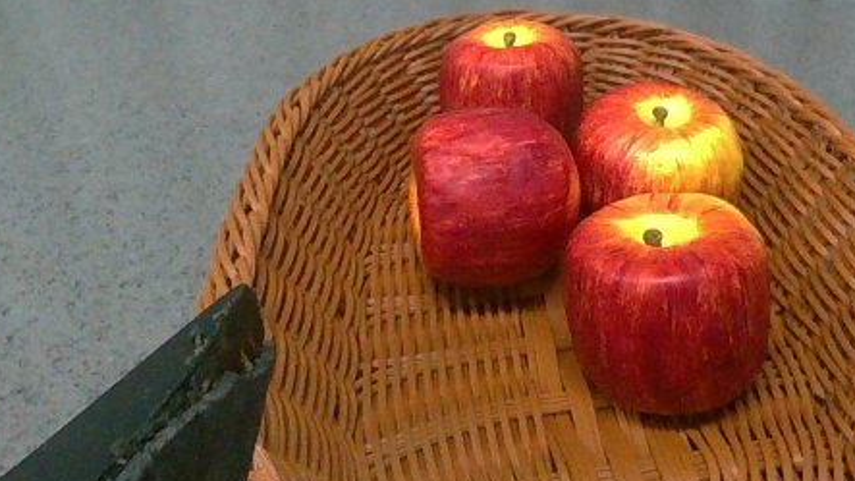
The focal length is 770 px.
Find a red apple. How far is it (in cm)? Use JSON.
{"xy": [666, 288], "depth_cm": 22.9}
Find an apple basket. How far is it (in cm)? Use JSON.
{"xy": [439, 443], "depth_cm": 24.5}
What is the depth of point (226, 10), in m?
0.605
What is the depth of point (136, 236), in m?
0.355
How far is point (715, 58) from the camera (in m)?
0.382
